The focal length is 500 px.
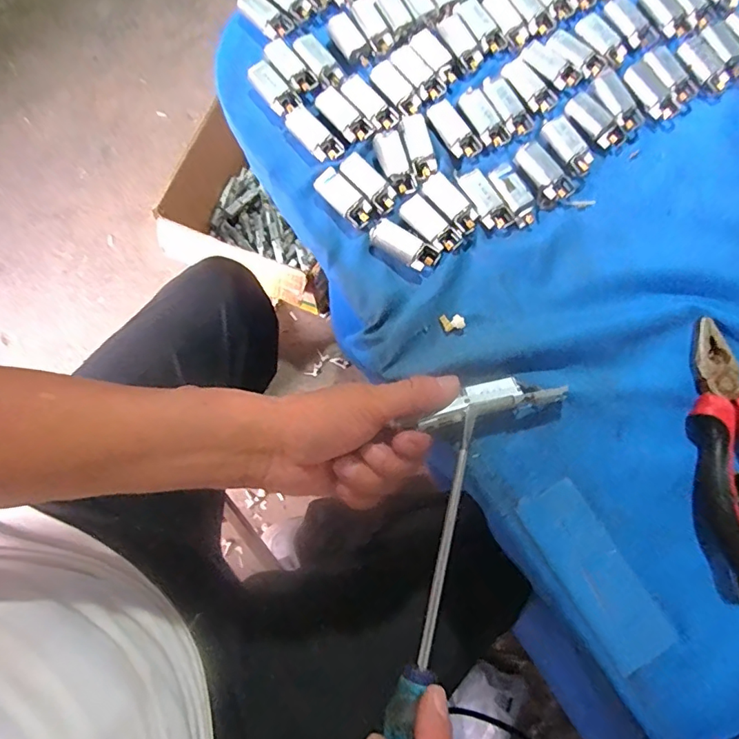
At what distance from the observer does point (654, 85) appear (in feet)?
1.216

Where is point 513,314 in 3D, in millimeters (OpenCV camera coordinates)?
(99, -38, 344)

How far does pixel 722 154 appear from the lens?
0.370m

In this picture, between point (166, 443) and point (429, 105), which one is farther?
point (429, 105)

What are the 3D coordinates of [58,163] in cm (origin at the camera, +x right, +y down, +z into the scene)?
(-67.7, -44.8, 108.8)

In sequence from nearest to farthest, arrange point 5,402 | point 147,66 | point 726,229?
point 5,402
point 726,229
point 147,66

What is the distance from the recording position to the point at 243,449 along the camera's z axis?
0.935 feet

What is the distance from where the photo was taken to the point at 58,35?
1.173m

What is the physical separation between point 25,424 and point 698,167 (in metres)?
0.474

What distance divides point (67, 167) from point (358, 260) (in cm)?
103.6

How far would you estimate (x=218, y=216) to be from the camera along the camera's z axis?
100.5 centimetres

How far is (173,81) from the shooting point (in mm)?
1161

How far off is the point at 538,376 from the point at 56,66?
4.521 ft

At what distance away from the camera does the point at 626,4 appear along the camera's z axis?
385 millimetres

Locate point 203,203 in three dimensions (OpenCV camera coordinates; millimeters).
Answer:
(-321, -319, 961)

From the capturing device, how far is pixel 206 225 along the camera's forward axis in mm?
989

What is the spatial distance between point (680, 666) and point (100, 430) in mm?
362

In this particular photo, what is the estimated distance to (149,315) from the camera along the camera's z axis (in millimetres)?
495

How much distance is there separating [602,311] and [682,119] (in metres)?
0.169

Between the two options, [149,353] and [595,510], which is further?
[149,353]

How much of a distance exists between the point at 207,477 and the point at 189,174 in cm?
76.2

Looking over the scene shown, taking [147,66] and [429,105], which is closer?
[429,105]

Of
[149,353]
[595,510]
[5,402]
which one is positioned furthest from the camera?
[149,353]
